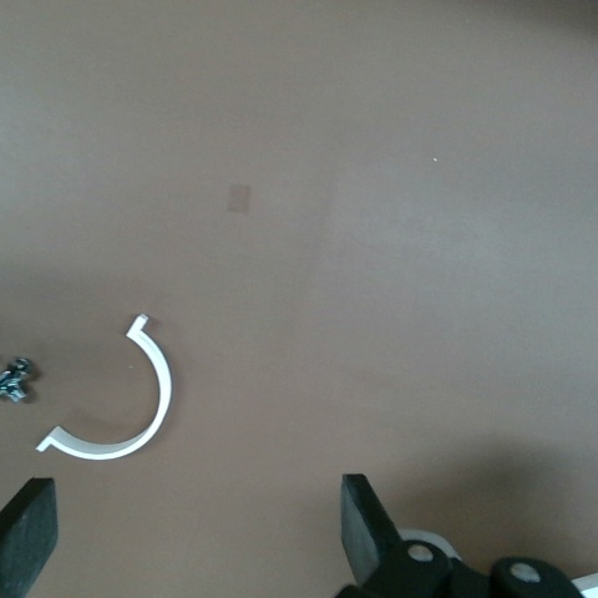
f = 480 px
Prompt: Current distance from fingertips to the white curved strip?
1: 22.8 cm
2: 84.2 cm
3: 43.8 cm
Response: 3

